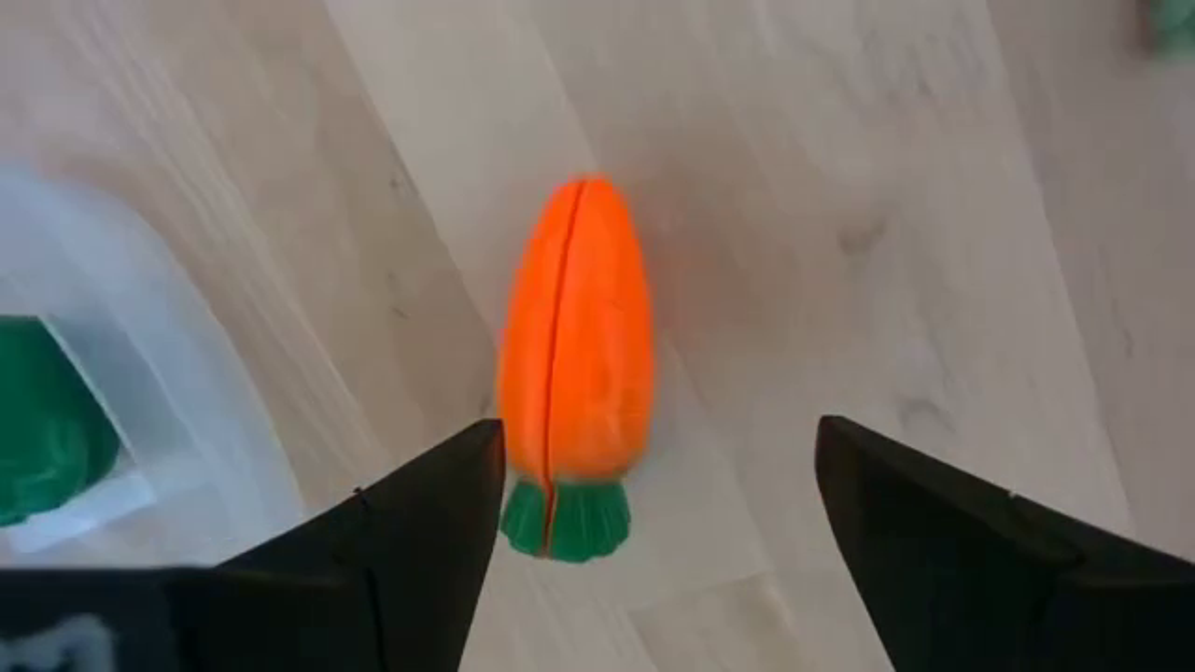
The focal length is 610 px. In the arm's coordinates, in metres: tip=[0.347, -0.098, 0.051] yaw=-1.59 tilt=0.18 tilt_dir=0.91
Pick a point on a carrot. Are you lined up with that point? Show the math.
Carrot: at (574, 370)
Going straight down, the gripper lands at: (670, 355)
Gap right in the image ≈ -0.020 m
Gap up in the image ≈ 0.007 m, after correcting for the viewing angle (in raw pixels, the point is below the landing spot)
Image right, in the arm's axes = (cos(yaw), sin(yaw)) = (cos(-1.59), sin(-1.59)) = (-0.019, -1.000)
Image up, in the arm's axes = (-sin(yaw), cos(yaw)) = (1.000, -0.019)
Move = gap right × image right + gap up × image up = -0.020 × (-0.019, -1.000) + 0.007 × (1.000, -0.019) = (0.007, 0.020) m
Goal = tip + move = (0.347, -0.098) + (0.007, 0.020) = (0.354, -0.078) m
Length of the move = √(0.007² + 0.020²) = 0.021 m
Lined up (within 0.02 m)? 0.021 ≥ 0.02, so no
